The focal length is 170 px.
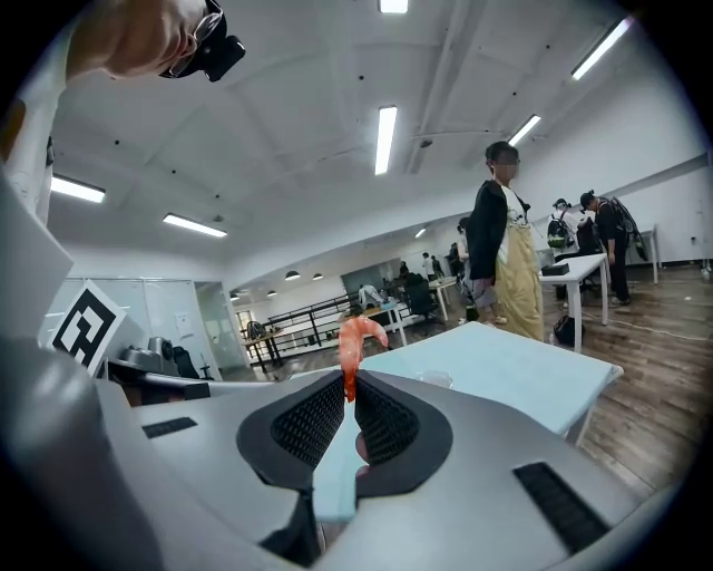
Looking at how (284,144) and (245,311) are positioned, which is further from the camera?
(245,311)

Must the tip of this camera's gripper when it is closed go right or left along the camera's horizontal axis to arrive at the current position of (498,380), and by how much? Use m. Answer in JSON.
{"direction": "right", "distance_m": 0.460}

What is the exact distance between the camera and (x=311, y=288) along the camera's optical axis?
17.089 ft

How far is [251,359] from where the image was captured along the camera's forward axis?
3.80 meters

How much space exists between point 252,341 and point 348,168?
3861 millimetres

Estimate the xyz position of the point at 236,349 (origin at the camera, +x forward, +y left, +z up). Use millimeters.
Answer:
(3378, 2753, -1493)

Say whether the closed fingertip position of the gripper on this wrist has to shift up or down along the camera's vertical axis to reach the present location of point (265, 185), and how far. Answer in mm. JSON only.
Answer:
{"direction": "up", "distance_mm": 1974}

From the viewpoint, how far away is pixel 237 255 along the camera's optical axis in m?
3.57

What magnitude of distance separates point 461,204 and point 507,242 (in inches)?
135.19

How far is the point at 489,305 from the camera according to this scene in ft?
6.56

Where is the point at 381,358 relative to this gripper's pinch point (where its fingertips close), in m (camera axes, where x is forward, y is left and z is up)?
(0.759, -0.155, -0.338)

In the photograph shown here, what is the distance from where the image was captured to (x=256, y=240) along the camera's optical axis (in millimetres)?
3535

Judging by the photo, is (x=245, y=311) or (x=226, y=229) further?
(x=245, y=311)

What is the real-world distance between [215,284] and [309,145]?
357.8cm

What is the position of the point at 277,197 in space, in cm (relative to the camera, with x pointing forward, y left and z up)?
(320.4, 162.4, 188.3)

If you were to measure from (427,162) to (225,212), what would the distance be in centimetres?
449.8

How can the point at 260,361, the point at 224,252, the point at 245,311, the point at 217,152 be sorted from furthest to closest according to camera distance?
the point at 245,311
the point at 224,252
the point at 260,361
the point at 217,152

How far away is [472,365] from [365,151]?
3520 mm

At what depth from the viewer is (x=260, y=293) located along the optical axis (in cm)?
495.3

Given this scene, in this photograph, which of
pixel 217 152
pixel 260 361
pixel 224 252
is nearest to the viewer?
pixel 217 152

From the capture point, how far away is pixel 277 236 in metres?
3.50

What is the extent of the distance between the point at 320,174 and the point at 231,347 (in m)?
4.30

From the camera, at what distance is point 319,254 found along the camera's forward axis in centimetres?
349.1

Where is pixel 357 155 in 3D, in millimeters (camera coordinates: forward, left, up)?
(2713, -57, 2444)

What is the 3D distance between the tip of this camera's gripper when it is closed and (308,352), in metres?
3.95

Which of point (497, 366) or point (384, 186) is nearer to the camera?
point (497, 366)

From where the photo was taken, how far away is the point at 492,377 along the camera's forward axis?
1.377 feet
